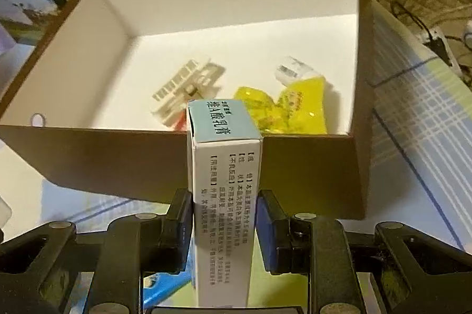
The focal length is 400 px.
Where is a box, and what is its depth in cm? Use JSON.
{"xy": [223, 139], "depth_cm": 10.9}
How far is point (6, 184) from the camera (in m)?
0.459
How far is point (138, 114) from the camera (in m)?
0.450
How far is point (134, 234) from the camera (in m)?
0.086
